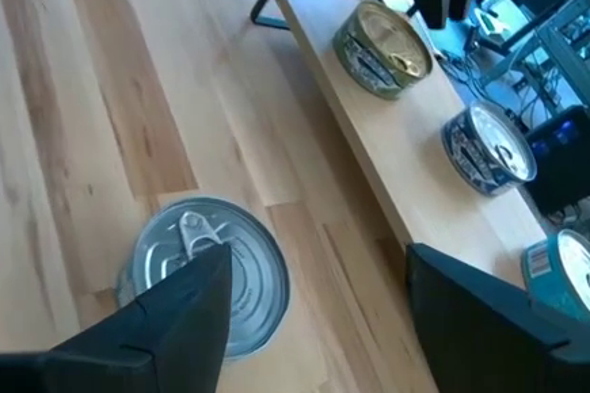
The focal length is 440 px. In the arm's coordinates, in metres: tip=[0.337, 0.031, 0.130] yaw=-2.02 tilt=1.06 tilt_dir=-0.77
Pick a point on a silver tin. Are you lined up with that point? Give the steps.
Silver tin: pixel (487, 149)
Going straight down, the gripper lands at: (154, 374)
Gap right in the image ≈ 0.231 m
Gap up in the image ≈ 0.193 m
Image right, in the arm's axes = (cos(yaw), sin(yaw)) = (cos(-2.02), sin(-2.02)) = (-0.434, -0.901)
Image up, in the arm's axes = (-sin(yaw), cos(yaw)) = (0.901, -0.434)
Move = gap right * image right + gap up * image up = 0.231 * (-0.434, -0.901) + 0.193 * (0.901, -0.434) = (0.074, -0.292) m
Target = tip + move = (0.337, 0.031) + (0.074, -0.292) = (0.411, -0.261) m
Length of the move = sqrt(0.074^2 + (-0.292)^2) = 0.301 m
Lined up (within 0.02 m)? 0.301 >= 0.02, so no
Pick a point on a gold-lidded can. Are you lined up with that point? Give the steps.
Gold-lidded can: pixel (385, 56)
Going straight down, the gripper lands at: (154, 374)
Gap right in the image ≈ 0.125 m
Gap up in the image ≈ 0.243 m
Image right, in the arm's axes = (cos(yaw), sin(yaw)) = (cos(-2.02), sin(-2.02)) = (-0.434, -0.901)
Image up, in the arm's axes = (-sin(yaw), cos(yaw)) = (0.901, -0.434)
Move = gap right * image right + gap up * image up = 0.125 * (-0.434, -0.901) + 0.243 * (0.901, -0.434) = (0.165, -0.218) m
Target = tip + move = (0.337, 0.031) + (0.165, -0.218) = (0.502, -0.187) m
Length of the move = sqrt(0.165^2 + (-0.218)^2) = 0.273 m
Lined up (within 0.02 m)? 0.273 >= 0.02, so no
